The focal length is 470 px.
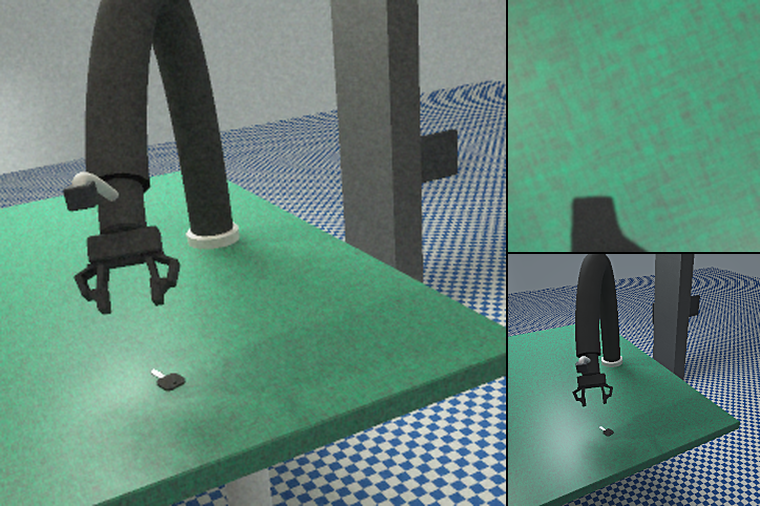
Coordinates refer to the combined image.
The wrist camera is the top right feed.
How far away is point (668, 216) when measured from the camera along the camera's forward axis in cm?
21.5

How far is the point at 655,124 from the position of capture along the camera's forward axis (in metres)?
0.214

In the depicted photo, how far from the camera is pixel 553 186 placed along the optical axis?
0.677 ft

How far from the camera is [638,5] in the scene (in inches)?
8.35

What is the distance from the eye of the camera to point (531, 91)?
0.671 feet

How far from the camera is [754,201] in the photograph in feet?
0.724

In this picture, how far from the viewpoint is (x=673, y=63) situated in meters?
0.215
